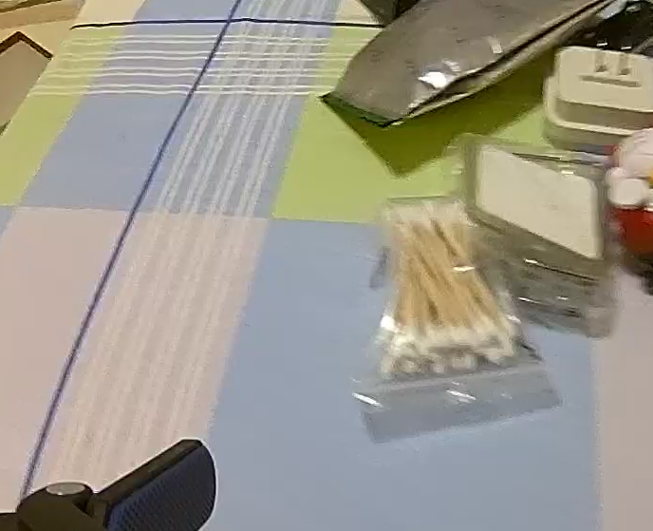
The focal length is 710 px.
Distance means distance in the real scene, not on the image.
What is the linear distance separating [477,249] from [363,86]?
0.454 ft

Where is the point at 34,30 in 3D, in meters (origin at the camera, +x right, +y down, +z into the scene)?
(-0.472, -0.364, 1.014)

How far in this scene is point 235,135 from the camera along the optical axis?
384 mm

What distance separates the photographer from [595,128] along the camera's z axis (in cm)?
33.7

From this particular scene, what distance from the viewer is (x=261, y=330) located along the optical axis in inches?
11.83

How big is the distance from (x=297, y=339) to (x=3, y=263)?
16.8 cm

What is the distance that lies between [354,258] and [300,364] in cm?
5.8

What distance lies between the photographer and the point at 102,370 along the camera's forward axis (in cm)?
29.7

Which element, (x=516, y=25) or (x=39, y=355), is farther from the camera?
(x=516, y=25)

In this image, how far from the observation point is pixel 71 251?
34.3 centimetres

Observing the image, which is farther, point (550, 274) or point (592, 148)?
point (592, 148)

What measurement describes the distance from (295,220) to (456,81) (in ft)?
0.342

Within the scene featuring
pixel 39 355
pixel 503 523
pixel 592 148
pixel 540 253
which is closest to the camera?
pixel 503 523

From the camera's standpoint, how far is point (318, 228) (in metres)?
0.333

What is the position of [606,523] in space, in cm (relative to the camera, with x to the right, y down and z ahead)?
(9.8, 9.4, 22.8)

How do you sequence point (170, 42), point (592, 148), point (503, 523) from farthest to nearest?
point (170, 42), point (592, 148), point (503, 523)

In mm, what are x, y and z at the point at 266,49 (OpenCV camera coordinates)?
(-41, -135, 432)

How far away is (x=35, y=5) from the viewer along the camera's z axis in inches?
42.10

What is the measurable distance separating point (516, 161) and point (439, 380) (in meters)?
0.105

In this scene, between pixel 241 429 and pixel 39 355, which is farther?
pixel 39 355

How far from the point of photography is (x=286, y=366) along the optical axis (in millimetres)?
288

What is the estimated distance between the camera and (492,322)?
0.268m

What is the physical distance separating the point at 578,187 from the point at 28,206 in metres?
0.285
